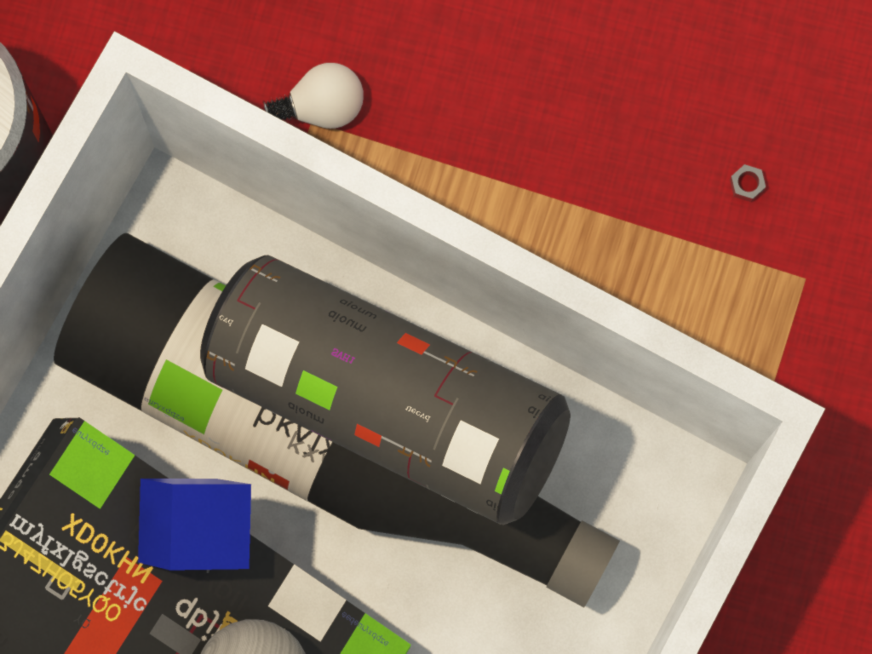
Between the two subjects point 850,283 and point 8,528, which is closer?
point 8,528

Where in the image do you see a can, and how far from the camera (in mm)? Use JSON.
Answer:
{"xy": [385, 388], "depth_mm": 1044}

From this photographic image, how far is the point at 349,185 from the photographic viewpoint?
3.488 ft

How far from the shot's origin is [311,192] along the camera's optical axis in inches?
43.47

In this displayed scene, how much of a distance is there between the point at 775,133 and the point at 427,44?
150 mm

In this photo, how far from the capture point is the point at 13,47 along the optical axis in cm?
119.6

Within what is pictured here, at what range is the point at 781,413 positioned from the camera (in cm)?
104.8

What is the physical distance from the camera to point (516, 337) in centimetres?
116.6

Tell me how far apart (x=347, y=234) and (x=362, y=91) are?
67 millimetres

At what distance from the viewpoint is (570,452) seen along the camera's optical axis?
1.163m

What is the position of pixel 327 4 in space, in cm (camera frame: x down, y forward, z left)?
(-13.5, 120.0, 4.6)

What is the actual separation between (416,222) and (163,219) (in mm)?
160

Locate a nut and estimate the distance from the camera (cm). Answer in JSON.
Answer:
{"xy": [755, 175], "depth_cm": 118.3}

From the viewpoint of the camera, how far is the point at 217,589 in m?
1.086

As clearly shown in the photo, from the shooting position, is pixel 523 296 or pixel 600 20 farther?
pixel 600 20

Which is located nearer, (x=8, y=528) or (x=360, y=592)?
(x=8, y=528)

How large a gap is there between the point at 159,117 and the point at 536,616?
9.85 inches

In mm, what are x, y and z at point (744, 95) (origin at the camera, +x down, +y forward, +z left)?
(-97, 1194, -129)

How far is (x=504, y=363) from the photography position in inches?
46.06
